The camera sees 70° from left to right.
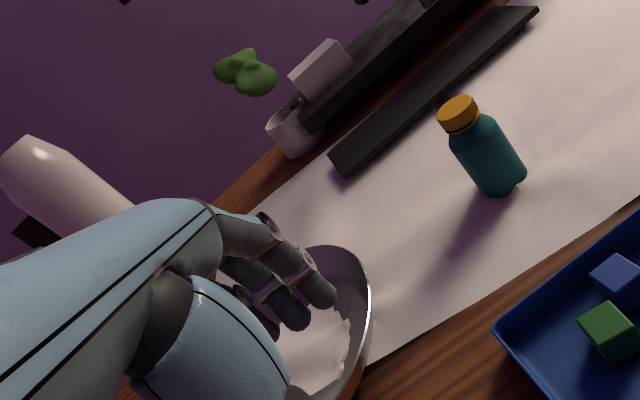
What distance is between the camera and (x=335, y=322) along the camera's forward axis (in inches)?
21.54

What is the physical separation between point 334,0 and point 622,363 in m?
1.471

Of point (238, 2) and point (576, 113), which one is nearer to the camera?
point (576, 113)

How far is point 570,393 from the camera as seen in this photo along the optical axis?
33.4 centimetres

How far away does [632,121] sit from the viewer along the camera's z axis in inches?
18.52

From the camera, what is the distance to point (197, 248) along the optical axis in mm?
126

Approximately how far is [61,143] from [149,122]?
29.9 centimetres

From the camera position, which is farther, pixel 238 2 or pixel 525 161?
pixel 238 2

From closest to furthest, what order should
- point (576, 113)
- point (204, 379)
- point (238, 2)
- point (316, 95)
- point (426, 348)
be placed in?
1. point (204, 379)
2. point (426, 348)
3. point (576, 113)
4. point (316, 95)
5. point (238, 2)

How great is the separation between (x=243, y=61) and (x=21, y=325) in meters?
0.992

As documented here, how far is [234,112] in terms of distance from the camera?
162.8 cm

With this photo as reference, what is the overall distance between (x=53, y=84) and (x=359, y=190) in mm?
1226

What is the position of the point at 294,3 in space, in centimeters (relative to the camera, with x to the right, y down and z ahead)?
(-8.6, -65.9, 152.9)

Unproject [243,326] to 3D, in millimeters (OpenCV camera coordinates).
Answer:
(-18, 30, 108)

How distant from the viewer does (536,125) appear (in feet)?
1.877

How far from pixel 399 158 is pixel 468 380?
413 millimetres

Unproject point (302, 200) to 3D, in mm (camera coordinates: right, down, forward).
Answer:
(-34, 1, 873)

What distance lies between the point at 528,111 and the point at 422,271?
0.266 metres

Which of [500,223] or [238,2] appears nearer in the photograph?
[500,223]

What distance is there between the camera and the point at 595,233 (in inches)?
16.29

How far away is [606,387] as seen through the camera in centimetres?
32.2

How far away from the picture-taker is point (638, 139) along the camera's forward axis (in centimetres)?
44.8

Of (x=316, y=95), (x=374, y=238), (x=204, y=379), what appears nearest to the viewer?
(x=204, y=379)
